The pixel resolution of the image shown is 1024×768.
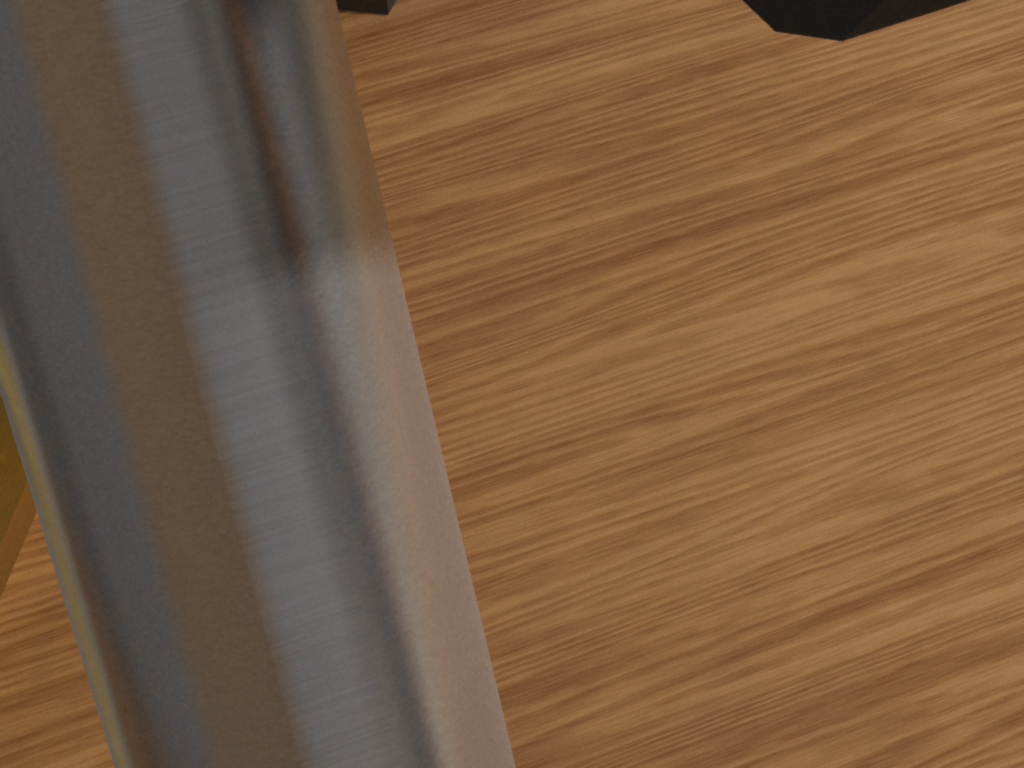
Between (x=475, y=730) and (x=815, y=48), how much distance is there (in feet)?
1.893

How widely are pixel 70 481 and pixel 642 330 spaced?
45.5cm

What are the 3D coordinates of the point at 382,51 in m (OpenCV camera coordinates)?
(-0.050, -0.128, 0.941)

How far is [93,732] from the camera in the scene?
0.685m

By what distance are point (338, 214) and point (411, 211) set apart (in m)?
0.505

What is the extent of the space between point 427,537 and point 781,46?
1.908 ft

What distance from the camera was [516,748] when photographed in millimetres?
673

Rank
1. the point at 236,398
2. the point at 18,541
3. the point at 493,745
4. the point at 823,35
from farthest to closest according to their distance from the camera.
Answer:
the point at 18,541 > the point at 493,745 > the point at 236,398 > the point at 823,35

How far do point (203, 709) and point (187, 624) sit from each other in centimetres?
1.5

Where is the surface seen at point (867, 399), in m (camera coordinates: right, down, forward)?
(0.113, 0.005, 0.775)

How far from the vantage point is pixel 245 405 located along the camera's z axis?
0.356 meters

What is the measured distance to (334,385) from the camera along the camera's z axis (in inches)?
14.26

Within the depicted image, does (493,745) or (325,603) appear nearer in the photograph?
(325,603)

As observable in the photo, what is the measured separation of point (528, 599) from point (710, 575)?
5.4cm

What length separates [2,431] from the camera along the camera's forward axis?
2.502 ft

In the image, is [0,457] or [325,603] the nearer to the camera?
[325,603]

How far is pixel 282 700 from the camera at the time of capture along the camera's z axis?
1.219 feet

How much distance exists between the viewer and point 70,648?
27.96 inches

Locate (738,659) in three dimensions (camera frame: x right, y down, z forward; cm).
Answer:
(6.4, 7.8, 69.4)

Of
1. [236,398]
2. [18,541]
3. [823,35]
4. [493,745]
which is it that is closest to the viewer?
[823,35]

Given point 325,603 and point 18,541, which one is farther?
point 18,541

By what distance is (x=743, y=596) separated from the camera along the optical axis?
0.713 meters

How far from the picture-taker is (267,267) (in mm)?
351
